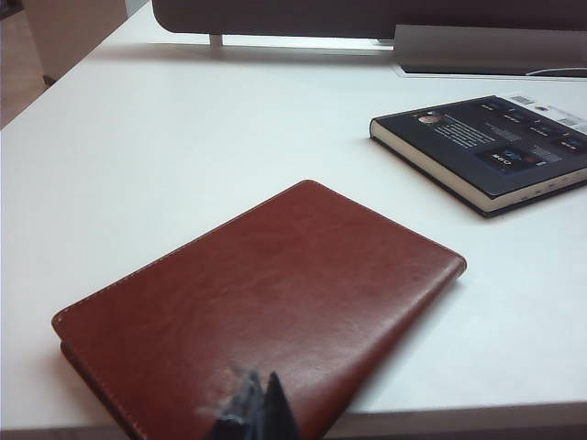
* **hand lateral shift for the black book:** 206 millimeters to the right
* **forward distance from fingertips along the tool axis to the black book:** 330 millimeters
